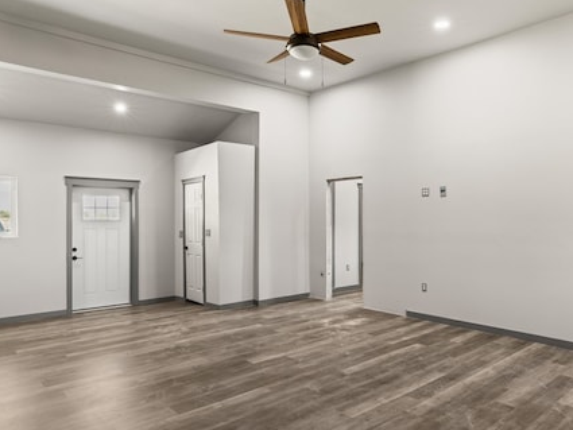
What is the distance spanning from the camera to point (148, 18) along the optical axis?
5208 millimetres

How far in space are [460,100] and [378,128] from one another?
145 centimetres

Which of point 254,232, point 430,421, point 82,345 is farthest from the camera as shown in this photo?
point 254,232

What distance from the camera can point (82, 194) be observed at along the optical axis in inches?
301

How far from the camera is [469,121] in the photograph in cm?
547

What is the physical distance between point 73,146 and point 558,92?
7.03 m

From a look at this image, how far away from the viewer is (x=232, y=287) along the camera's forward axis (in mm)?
7272

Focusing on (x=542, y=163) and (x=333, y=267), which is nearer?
(x=542, y=163)

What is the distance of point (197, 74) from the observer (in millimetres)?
6739

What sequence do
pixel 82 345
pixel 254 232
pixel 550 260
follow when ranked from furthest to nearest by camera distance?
pixel 254 232 → pixel 82 345 → pixel 550 260

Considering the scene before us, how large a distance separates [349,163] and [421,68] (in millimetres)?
1890

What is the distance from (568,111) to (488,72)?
1167mm

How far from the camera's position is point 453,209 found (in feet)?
18.5

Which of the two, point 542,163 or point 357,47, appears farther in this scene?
point 357,47

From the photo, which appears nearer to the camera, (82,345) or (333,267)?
(82,345)

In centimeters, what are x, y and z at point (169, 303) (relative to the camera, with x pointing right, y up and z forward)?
(-204, -159, 804)

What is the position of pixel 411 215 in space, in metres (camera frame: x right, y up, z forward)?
(1.85, 0.00, 6.20)

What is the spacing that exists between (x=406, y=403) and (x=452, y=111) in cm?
398

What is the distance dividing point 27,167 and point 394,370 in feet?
20.1

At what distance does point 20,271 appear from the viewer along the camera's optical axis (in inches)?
273

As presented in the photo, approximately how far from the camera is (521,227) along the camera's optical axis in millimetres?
4893

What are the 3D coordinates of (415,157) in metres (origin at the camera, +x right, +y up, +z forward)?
(1.90, 0.85, 6.16)

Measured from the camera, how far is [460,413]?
3.09m
